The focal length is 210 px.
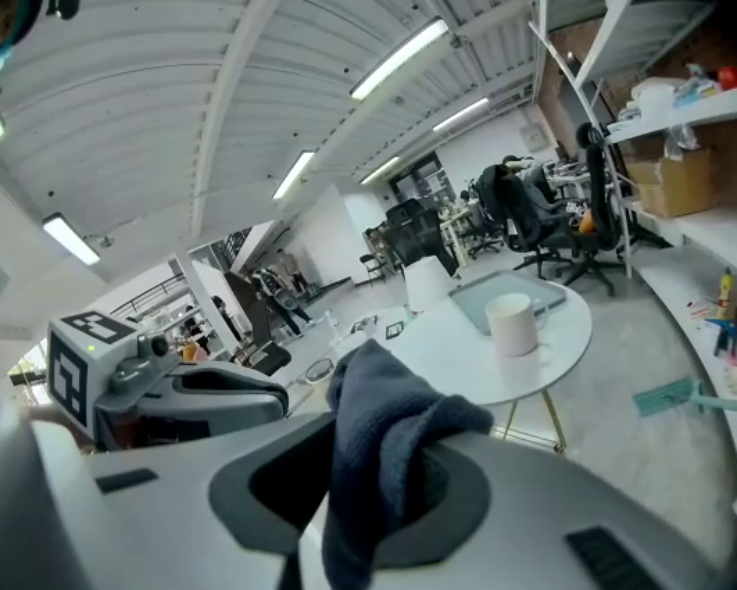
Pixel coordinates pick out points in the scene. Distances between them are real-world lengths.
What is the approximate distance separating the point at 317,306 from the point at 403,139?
423.9 cm

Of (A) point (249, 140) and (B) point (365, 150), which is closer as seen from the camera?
(A) point (249, 140)

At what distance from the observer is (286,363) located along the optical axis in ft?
5.371

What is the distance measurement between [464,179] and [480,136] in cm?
113.4

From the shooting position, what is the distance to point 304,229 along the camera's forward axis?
506.5 cm

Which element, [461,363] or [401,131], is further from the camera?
[401,131]

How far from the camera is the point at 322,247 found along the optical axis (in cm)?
506.5

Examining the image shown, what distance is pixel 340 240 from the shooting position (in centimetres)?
483.0

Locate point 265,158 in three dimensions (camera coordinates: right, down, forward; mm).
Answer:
(-1494, -2068, 2643)

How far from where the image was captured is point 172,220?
7.913 ft

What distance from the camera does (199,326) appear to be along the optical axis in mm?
3068

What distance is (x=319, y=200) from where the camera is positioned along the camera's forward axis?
469.1cm

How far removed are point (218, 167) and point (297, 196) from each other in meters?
2.172

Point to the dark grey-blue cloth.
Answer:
(380,440)

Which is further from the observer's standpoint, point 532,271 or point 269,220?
point 269,220

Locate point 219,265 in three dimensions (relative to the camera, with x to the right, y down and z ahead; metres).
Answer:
(-4.169, -0.882, 5.093)

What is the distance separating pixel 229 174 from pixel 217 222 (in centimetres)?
131.8

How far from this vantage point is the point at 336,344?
1455 millimetres
